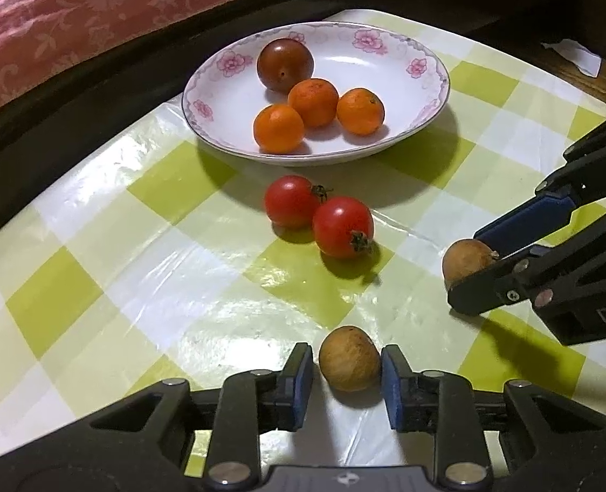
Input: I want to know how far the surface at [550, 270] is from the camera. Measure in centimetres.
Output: 11
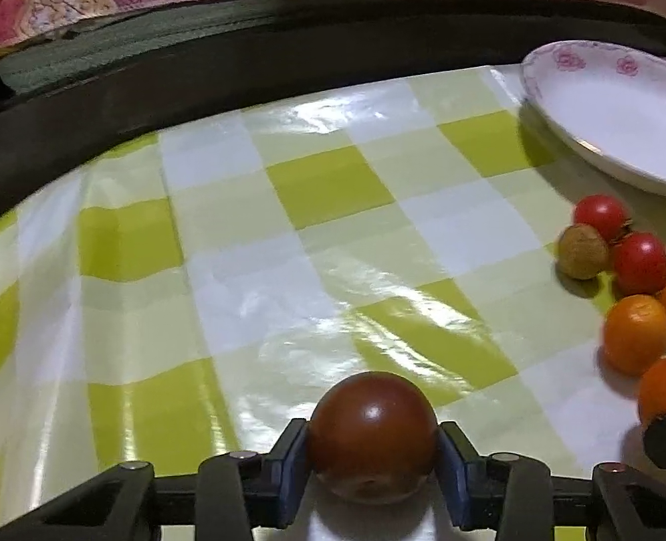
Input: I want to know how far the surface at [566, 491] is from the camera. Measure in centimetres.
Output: 9
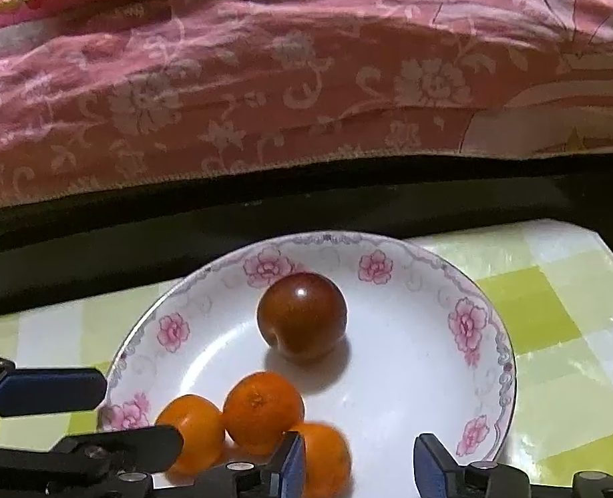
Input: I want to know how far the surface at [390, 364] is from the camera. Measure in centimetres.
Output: 23
